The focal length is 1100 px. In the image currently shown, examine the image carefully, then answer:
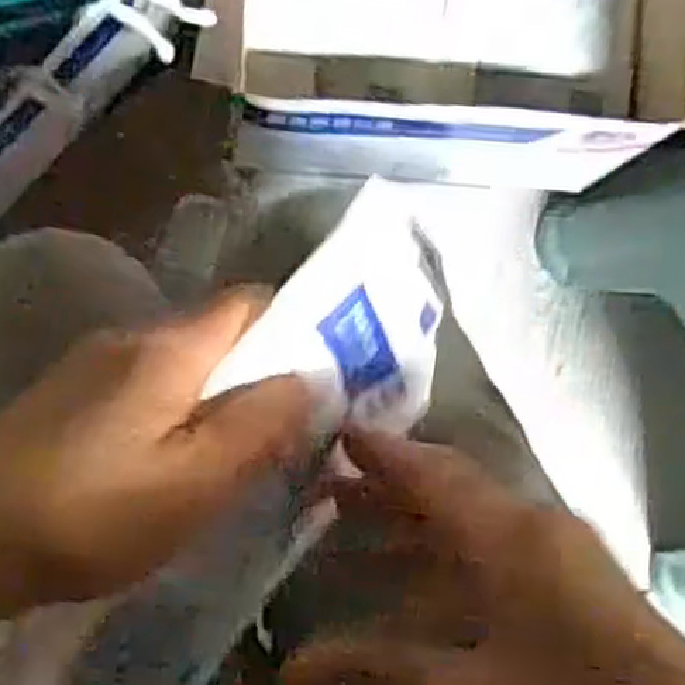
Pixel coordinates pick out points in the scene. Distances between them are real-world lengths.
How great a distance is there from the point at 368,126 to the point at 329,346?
13.14 inches

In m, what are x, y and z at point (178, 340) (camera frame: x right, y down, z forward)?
(-0.047, 0.000, 0.311)

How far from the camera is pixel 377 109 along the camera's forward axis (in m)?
0.645

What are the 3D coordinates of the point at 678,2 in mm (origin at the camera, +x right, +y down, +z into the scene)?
(200, -202, 677)

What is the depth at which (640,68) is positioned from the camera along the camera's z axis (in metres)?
0.723

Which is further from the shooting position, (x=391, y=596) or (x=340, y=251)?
(x=391, y=596)

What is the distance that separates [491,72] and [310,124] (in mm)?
147

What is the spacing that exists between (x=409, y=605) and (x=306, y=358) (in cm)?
10.9

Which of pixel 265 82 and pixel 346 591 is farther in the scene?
pixel 265 82

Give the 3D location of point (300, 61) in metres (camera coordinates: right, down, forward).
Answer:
(-0.027, -0.178, 0.708)

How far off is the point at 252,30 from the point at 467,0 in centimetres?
14.5

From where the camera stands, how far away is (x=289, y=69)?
71.0cm

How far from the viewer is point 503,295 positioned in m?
0.959

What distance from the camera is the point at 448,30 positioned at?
2.387 ft

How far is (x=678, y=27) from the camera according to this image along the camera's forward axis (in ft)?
2.215

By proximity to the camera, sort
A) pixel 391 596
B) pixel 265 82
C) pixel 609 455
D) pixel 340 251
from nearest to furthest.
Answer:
1. pixel 340 251
2. pixel 391 596
3. pixel 265 82
4. pixel 609 455

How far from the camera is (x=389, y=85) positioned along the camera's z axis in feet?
2.422

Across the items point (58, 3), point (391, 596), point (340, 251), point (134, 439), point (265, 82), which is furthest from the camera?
point (265, 82)

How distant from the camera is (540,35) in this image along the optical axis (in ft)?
2.399

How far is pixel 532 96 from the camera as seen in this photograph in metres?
0.728

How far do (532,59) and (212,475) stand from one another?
50.7cm

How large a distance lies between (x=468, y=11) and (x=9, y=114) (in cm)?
30.7

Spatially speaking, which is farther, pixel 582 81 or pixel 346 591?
pixel 582 81
